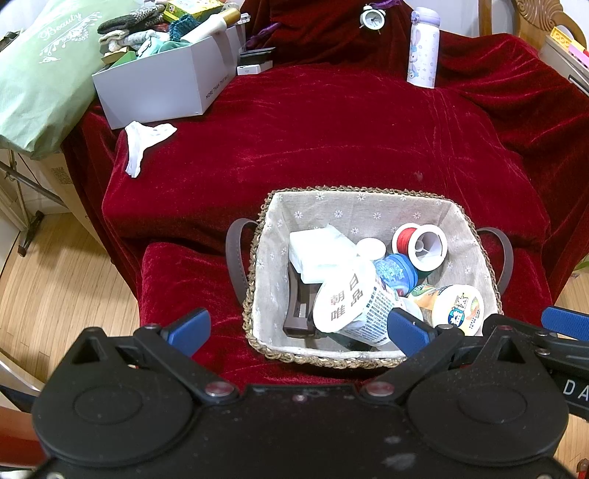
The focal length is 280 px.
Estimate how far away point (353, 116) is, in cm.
40.4
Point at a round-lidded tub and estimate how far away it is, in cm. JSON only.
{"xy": [458, 306], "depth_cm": 21.8}
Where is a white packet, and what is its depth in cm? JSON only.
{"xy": [316, 248], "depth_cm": 28.1}
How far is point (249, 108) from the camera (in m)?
0.414
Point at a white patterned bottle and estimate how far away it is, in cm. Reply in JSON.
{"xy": [423, 48], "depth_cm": 42.8}
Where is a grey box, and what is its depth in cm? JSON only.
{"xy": [161, 81], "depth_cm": 32.6}
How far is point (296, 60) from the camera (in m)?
0.541
